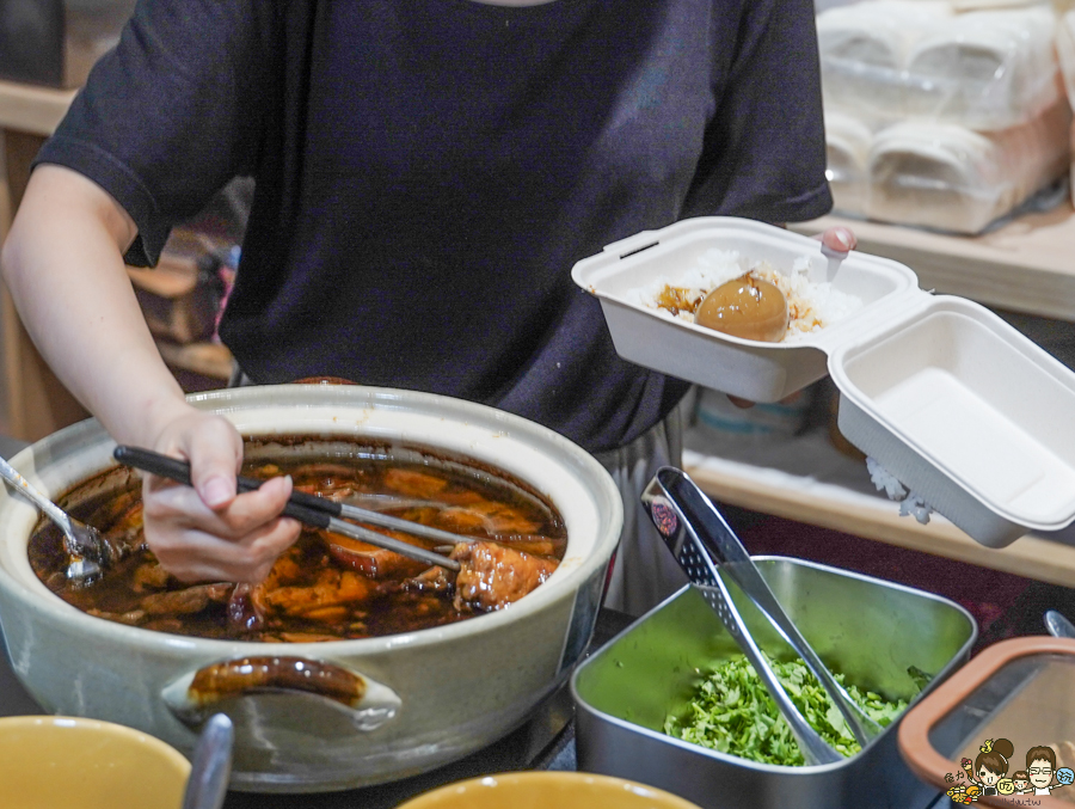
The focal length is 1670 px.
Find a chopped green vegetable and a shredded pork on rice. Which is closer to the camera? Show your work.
Chopped green vegetable: pixel (760, 717), depth ~ 84.8 cm
Shredded pork on rice: pixel (731, 268), depth ~ 111.1 cm
Depths: 84.8 < 111.1
Closer: chopped green vegetable
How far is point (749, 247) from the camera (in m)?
1.17
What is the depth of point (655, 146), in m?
1.14
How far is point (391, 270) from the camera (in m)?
1.17
